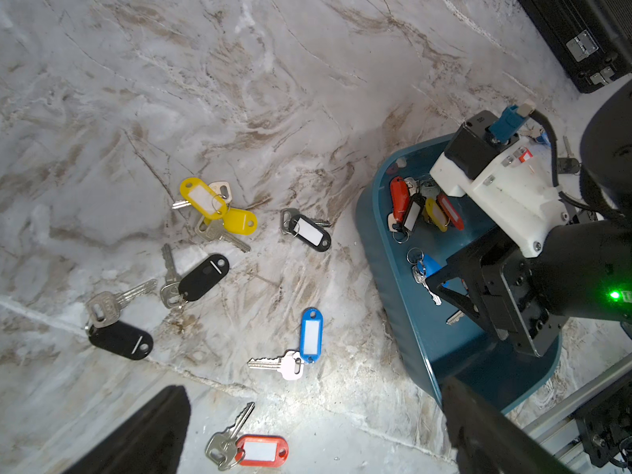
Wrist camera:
**Question:** If the robot finishes with the silver key near (105,305) and moves on to the red tag near (263,451), is its sideways motion in the image to the right or left?
**Answer:** Right.

**Question:** If the items were numbered upward starting from the bottom of the picture, which of the silver key near (105,305) or the red tag near (263,451) gets the larger number?
**Answer:** The silver key.

**Question:** If I'm looking into the lens and want the red tag near (263,451) moved next to the silver key near (105,305), do I move it to my left or right?
**Answer:** Right.

